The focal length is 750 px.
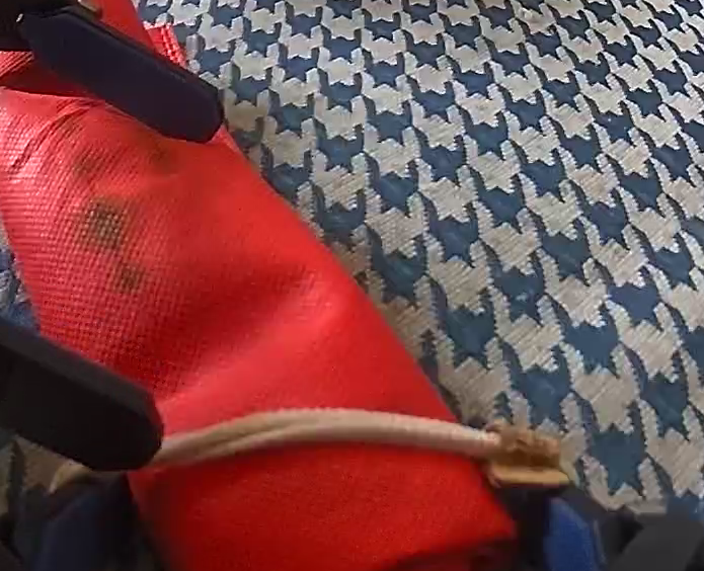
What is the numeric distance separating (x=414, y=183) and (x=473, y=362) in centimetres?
6.6

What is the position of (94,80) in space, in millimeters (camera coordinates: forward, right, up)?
(185, -67, 54)

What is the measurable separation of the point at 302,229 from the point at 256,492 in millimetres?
74

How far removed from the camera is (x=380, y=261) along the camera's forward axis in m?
0.204

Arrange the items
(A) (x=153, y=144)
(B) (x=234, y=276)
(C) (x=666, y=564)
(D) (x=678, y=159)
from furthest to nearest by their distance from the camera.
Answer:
1. (D) (x=678, y=159)
2. (A) (x=153, y=144)
3. (B) (x=234, y=276)
4. (C) (x=666, y=564)

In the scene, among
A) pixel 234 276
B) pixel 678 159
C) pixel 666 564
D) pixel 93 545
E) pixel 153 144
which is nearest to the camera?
pixel 666 564

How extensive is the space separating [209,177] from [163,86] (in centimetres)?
2.9

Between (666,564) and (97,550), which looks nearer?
(666,564)

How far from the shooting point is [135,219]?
0.170 metres

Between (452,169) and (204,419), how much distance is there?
12.5 centimetres

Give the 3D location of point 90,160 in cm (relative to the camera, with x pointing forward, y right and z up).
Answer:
(18.1, -6.6, 3.2)

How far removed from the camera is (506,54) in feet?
0.921

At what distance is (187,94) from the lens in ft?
0.626

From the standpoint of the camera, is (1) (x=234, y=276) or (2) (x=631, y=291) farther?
(2) (x=631, y=291)

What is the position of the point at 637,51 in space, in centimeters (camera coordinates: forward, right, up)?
(28.6, 11.8, 9.7)

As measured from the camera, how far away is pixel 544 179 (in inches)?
9.16

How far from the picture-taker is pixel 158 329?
155mm

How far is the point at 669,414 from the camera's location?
0.572ft

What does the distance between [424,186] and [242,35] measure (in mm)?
111

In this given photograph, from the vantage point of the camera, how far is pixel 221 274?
161 millimetres

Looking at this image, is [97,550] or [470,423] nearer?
[97,550]

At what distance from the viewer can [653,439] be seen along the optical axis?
169 millimetres

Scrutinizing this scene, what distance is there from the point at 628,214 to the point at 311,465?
150 millimetres
